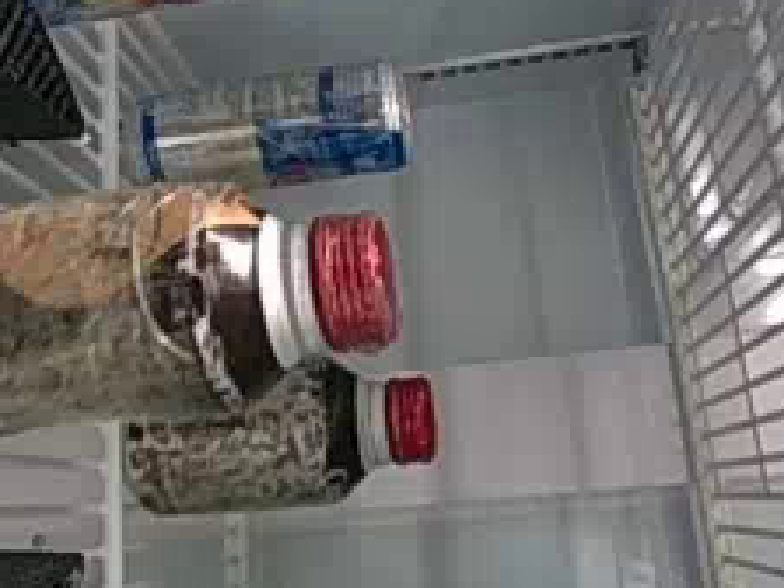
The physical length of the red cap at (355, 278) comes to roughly 4 centimeters.
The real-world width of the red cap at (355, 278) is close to 2 centimeters.
